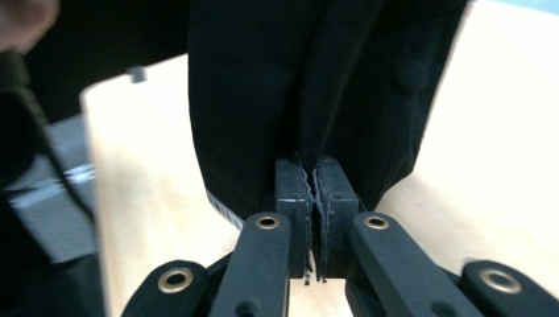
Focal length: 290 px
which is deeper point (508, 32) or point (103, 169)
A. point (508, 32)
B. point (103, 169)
A. point (508, 32)

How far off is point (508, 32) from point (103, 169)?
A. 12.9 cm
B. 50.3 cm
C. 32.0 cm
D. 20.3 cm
B. 50.3 cm

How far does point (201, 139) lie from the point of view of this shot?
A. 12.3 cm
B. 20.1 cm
A. 12.3 cm

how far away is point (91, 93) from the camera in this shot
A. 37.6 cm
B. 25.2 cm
A. 37.6 cm

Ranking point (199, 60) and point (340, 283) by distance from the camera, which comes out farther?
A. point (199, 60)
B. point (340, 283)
B. point (340, 283)

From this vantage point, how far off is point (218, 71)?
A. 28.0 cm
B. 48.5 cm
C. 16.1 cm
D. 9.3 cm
D. 9.3 cm

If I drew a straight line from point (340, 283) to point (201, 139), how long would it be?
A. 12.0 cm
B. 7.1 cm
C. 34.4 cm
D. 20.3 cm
A. 12.0 cm

